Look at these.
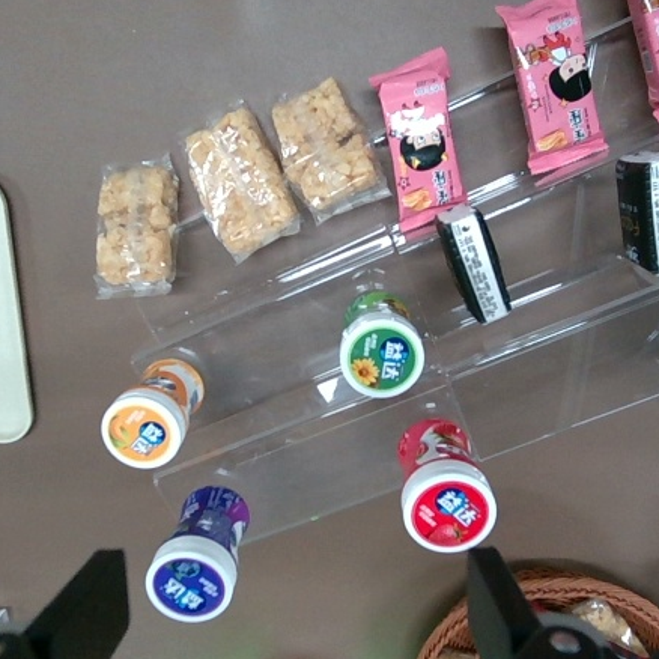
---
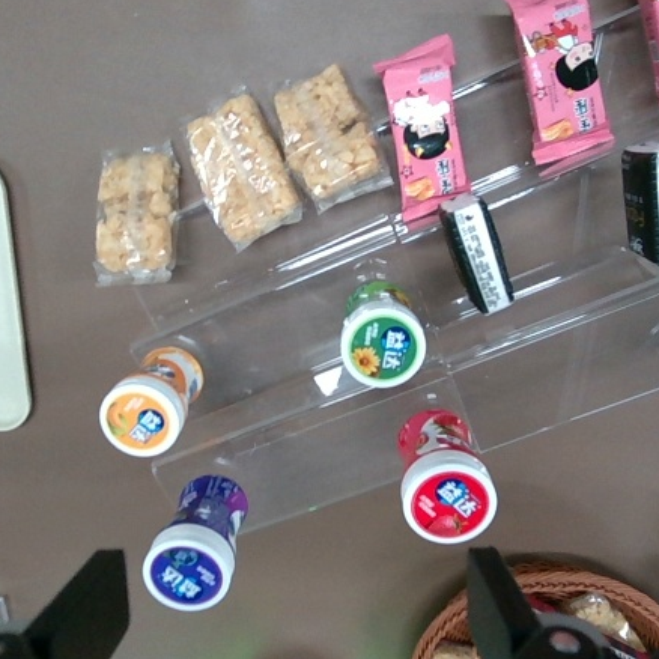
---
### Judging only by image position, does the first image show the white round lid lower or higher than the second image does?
higher

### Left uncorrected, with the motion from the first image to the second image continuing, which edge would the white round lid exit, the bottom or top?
bottom

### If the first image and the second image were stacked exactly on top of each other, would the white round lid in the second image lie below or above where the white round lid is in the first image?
below

